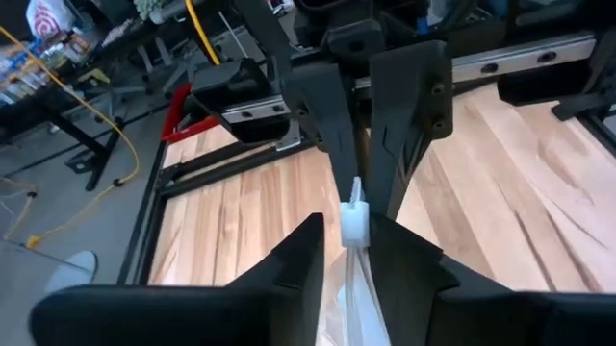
[INFO] the spot at (329, 101) depth (from camera): 13.6 centimeters.
[INFO] which nearer the spot at (63, 286) vs the spot at (224, 278): The spot at (224, 278).
[INFO] the spot at (46, 190) depth estimate: 279.5 centimeters.
[INFO] nearer to lens (the spot at (444, 48) / the spot at (481, 212)): The spot at (444, 48).
[INFO] point-to-point distance the spot at (63, 286)–the spot at (329, 101): 243.7 centimeters.
[INFO] spatial distance the spot at (46, 190) to the spot at (224, 278): 321.7 centimeters.
[INFO] the spot at (44, 147) distance to camera: 341.3 centimeters.
